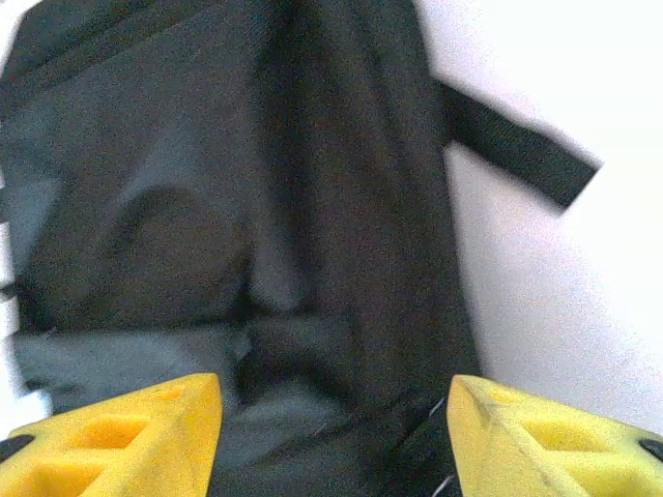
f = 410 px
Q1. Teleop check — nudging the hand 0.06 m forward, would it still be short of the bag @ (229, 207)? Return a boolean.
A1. true

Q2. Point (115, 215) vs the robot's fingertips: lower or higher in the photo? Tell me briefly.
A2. In the photo, point (115, 215) appears higher than the robot's fingertips.

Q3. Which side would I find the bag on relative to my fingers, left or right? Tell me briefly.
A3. Confirmed: left.

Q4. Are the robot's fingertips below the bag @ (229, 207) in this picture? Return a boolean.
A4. True.

